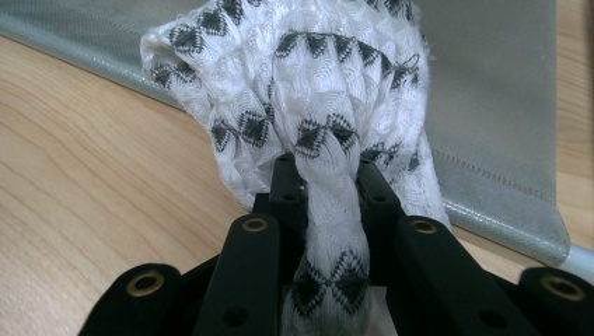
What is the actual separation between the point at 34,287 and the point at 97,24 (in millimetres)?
120

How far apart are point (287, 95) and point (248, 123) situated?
1.5 centimetres

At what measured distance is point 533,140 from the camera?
0.468ft

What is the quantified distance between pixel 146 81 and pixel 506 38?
19.6 cm

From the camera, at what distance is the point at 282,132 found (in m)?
0.10

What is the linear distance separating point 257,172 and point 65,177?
77 mm

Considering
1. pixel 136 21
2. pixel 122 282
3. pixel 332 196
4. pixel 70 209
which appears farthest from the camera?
pixel 136 21

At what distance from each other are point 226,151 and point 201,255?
38 millimetres

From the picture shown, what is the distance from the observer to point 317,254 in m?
0.07

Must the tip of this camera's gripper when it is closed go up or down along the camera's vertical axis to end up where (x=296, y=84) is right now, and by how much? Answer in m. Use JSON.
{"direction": "up", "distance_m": 0.032}

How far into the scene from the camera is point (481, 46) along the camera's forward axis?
0.17 metres

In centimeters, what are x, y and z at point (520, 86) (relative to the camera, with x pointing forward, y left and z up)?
(15.9, -11.8, 4.3)

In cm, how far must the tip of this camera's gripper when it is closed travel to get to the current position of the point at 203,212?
4.4

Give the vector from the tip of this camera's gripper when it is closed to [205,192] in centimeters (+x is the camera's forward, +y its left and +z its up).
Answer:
(0.3, 4.3, -0.3)

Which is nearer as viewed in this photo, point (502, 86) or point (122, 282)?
point (122, 282)

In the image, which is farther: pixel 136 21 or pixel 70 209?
pixel 136 21

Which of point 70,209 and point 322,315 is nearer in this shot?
point 322,315

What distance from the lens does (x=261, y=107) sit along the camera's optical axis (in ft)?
0.31

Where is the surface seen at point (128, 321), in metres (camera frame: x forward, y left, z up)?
(0.050, 0.028, -0.025)

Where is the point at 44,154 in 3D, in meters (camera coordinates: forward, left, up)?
(0.116, 0.097, 0.005)

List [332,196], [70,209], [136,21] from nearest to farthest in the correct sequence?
[332,196], [70,209], [136,21]

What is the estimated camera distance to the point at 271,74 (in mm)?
98

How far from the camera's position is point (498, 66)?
0.537 feet

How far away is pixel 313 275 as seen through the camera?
0.07m

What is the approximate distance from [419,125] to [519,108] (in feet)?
0.28

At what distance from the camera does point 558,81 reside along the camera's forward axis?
0.535 ft

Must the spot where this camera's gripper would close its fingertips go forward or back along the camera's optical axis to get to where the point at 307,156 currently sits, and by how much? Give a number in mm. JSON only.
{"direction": "back", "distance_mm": 27}
